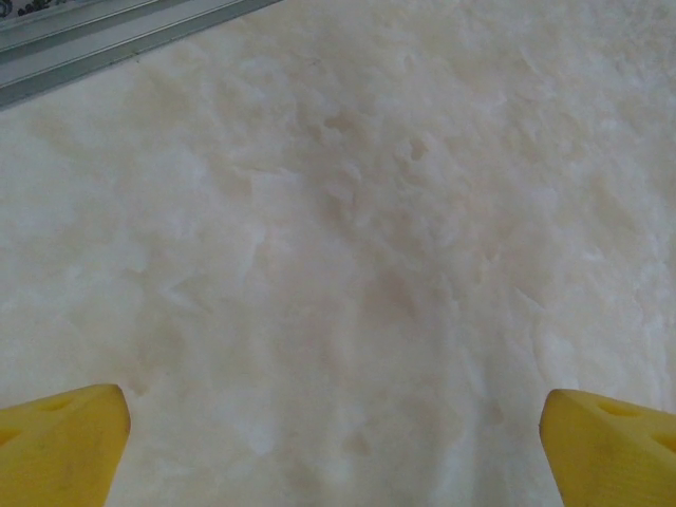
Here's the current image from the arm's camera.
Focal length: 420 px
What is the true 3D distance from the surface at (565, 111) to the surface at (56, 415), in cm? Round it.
32 centimetres

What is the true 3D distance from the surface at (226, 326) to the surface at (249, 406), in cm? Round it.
3 centimetres

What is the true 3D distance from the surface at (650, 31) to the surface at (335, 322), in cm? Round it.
37 centimetres

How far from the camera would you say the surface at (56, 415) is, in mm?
75 millimetres

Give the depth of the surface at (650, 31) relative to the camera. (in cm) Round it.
34 centimetres

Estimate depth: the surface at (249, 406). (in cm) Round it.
18 centimetres

